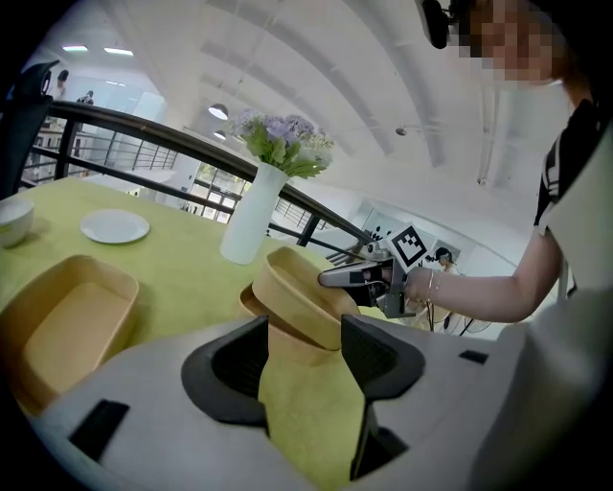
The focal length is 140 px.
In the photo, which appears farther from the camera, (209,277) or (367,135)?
(367,135)

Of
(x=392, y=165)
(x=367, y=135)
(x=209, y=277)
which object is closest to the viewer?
(x=209, y=277)

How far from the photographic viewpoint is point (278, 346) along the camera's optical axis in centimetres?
17.0

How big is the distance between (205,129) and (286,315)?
5.859 m

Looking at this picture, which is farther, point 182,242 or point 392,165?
point 392,165

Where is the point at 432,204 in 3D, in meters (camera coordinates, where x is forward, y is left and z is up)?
(2.808, -3.063, 0.984)

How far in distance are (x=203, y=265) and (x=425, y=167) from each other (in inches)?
183.36

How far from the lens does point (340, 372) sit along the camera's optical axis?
0.587ft

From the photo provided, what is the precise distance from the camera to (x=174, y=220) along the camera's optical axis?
32.5 cm

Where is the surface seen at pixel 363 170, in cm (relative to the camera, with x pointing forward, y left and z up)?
(423.8, -185.0, 244.3)

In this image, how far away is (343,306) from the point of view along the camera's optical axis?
0.237 metres

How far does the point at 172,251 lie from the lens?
0.227 m

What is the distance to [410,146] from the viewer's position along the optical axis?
258.2cm

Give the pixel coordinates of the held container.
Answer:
(298, 286)

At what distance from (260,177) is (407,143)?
158.63 inches

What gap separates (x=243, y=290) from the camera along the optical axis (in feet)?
0.636

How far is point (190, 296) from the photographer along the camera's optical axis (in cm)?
17.4

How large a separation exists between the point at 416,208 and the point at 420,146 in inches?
59.54
